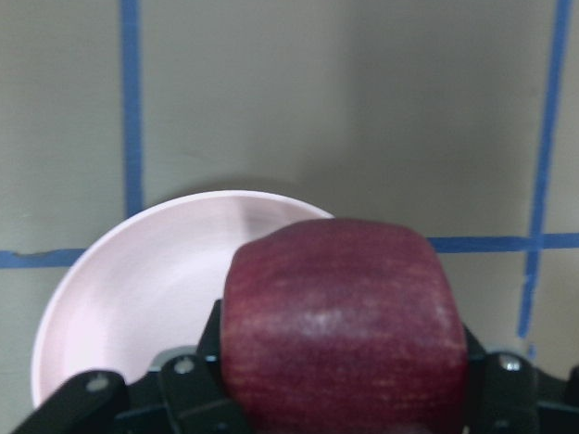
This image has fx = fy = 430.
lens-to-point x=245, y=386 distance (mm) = 113
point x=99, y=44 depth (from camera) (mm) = 224
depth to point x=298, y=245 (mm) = 131
